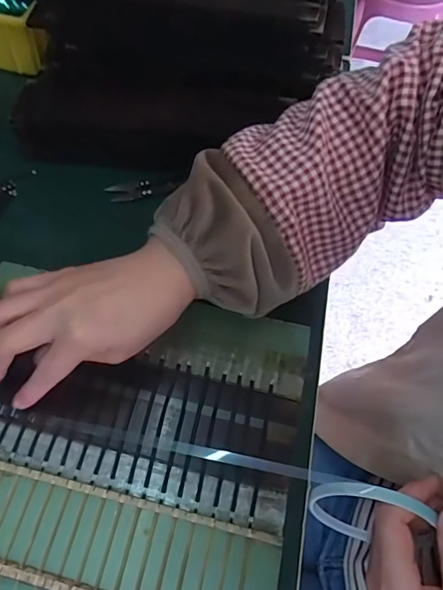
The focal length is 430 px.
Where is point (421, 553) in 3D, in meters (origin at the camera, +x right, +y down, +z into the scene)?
(0.136, 0.179, 0.296)

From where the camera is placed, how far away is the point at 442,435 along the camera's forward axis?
27.1 centimetres

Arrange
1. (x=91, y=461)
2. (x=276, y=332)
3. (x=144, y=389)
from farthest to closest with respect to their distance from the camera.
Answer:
(x=276, y=332)
(x=144, y=389)
(x=91, y=461)

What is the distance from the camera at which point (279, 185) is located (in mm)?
285

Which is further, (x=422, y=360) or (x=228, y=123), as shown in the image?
(x=228, y=123)

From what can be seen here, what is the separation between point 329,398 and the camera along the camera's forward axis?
51.9 centimetres

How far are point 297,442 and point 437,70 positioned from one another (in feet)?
0.812

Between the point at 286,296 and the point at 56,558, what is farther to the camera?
the point at 286,296

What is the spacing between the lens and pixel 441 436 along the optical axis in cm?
27.2

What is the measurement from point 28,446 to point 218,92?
367mm

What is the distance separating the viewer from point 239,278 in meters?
0.288

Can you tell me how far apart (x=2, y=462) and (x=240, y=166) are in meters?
0.255

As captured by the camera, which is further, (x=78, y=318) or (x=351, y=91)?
(x=351, y=91)

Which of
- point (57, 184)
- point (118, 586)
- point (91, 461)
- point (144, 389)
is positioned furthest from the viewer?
point (57, 184)

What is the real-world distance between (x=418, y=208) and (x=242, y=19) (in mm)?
238

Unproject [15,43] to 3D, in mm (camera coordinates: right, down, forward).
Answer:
(-224, -268, 480)

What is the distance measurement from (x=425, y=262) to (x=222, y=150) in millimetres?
1207

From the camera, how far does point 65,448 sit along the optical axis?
0.286 metres

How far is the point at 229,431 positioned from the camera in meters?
0.303

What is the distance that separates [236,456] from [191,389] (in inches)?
2.45

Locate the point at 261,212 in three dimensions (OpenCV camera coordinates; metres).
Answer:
(0.024, -0.051, 0.292)

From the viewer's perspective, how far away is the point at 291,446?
0.299m

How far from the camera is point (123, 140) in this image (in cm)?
42.8
